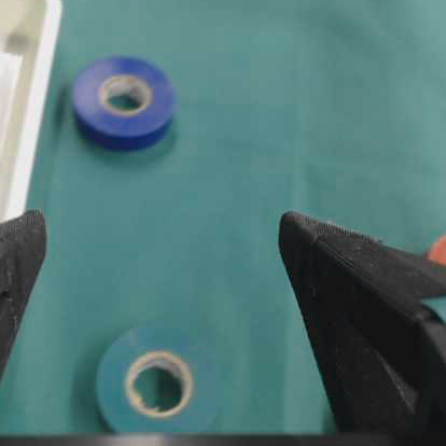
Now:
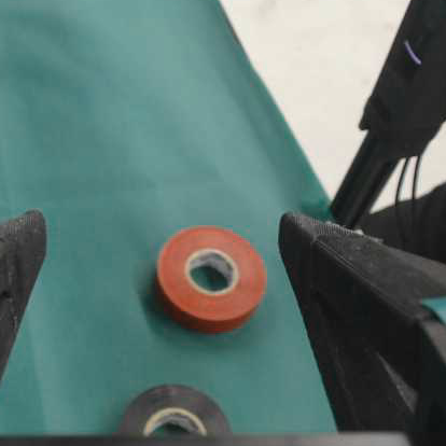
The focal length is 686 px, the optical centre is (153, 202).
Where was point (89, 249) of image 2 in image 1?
[359, 217]
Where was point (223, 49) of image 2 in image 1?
out of view
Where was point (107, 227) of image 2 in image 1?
[380, 201]
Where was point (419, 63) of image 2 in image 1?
out of view
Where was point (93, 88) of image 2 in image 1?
[395, 60]
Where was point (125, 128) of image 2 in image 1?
[419, 109]
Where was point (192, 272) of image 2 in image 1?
out of view
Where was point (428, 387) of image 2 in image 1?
on the gripper
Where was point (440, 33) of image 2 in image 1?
out of view
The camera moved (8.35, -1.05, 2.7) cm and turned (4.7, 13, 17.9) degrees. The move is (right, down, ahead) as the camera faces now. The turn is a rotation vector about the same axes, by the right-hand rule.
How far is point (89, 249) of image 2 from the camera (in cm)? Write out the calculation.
Same point in image 1: (359, 217)
Lens distortion: small
Corrected for the turn = (359, 217) rotated by (-4.7, -13, -17.9) degrees = (204, 233)
Shift in x = 204 - 89 = 115 px
Pixels from centre = 204 - 153 = 51 px
Depth = (focal length * move right - pixels from centre * move ahead) / shift = (686 * 8.35 - 51 * 2.7) / 115 = (5728.1 - 137.7) / 115 = 5590.4 / 115 = 48.6 cm
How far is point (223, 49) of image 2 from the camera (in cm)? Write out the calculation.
Same point in image 1: out of view, so can't triangulate
Estimated depth ≈ 65.0 cm
